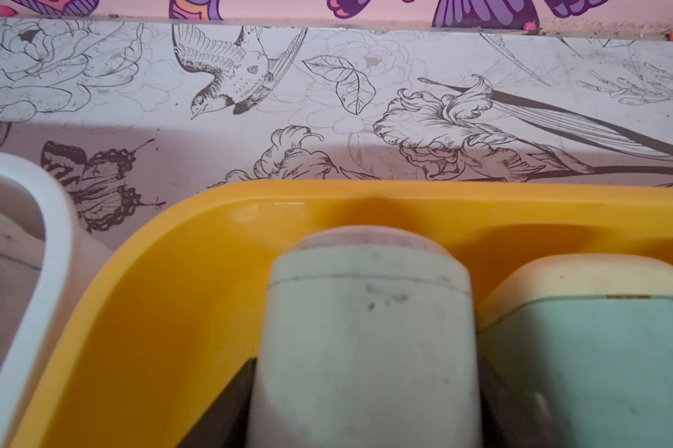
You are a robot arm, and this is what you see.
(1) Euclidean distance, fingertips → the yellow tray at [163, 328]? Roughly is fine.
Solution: Estimated at 0.08 meters.
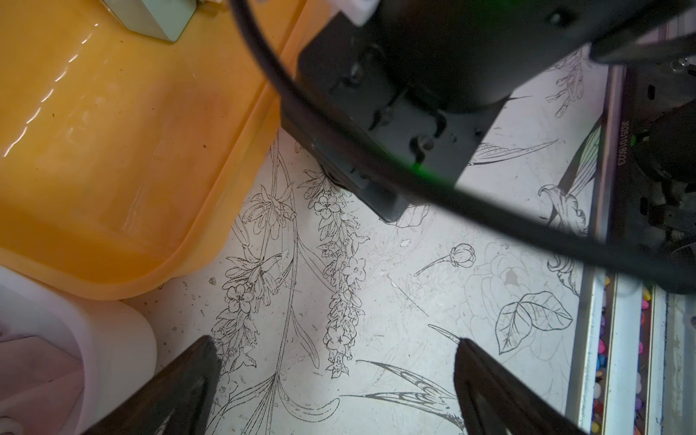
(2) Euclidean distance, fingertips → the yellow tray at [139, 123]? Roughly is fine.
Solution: Estimated at 0.25 meters.
